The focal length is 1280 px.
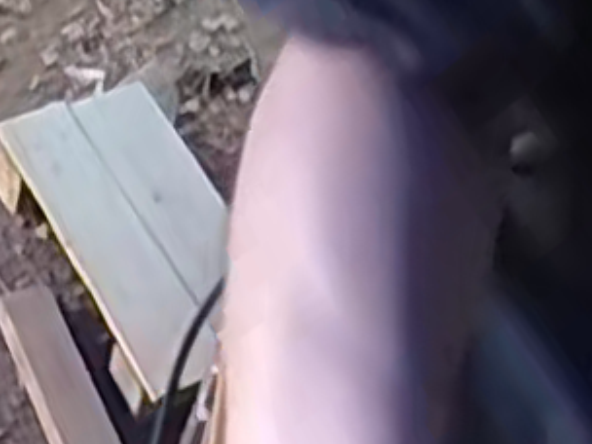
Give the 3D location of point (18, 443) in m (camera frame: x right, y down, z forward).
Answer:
(-0.250, 0.201, 1.138)

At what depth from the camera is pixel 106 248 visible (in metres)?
1.18

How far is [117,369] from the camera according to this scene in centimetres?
116.2

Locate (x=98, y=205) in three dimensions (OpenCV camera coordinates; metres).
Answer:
(-0.189, -0.016, 1.221)

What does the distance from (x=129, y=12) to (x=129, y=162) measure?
0.29 metres

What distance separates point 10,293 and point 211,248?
0.19 meters

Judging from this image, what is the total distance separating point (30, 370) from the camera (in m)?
1.14

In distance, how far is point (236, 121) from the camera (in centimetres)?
139.4

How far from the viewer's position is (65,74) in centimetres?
140.3

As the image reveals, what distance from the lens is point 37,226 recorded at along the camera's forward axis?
126.6 centimetres

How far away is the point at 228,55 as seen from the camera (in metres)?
1.46

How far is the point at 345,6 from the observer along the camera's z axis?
0.38 meters

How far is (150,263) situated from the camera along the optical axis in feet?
3.86

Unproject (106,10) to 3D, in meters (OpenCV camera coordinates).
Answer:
(-0.220, -0.246, 1.481)

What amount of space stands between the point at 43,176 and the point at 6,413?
23.4 centimetres
